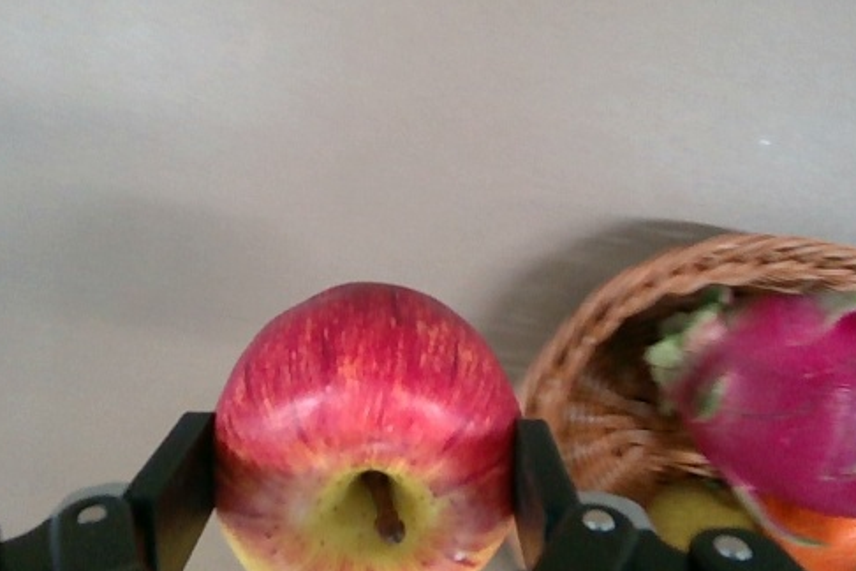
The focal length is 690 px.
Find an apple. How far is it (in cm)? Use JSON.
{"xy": [368, 407], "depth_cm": 13.4}
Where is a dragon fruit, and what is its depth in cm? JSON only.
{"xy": [811, 399], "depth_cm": 29.4}
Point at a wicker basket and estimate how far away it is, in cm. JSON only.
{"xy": [587, 385], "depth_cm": 36.3}
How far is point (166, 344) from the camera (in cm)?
41.0
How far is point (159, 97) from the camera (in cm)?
39.4
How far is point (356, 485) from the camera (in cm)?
15.0
